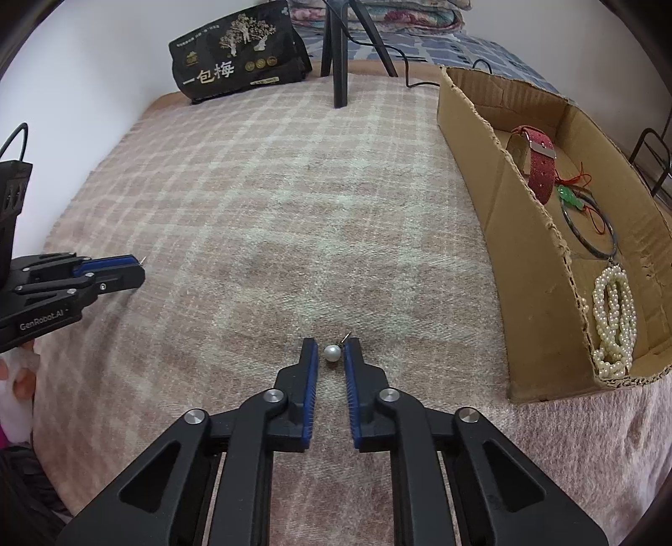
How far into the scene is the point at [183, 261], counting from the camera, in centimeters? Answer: The camera is 16.2 cm from the point at [183, 261].
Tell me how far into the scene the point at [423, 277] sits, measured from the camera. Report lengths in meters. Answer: Maybe 0.132 m.
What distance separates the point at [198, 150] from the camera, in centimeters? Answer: Roughly 23.9 cm from the viewpoint.
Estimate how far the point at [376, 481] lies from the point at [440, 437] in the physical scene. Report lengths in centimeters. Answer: Approximately 5.3 cm.
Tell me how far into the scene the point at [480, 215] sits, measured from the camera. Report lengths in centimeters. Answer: Close to 14.0 cm.
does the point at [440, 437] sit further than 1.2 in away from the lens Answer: Yep
